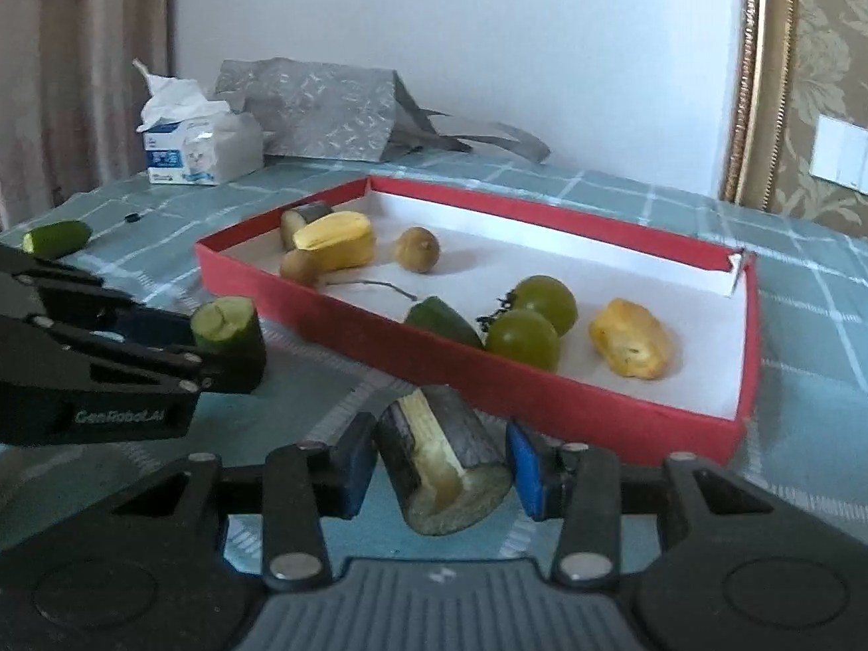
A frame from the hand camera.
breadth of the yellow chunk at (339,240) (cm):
5.0
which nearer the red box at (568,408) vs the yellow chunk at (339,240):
red box
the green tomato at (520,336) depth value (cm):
21.8
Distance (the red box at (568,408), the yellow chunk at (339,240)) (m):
0.188
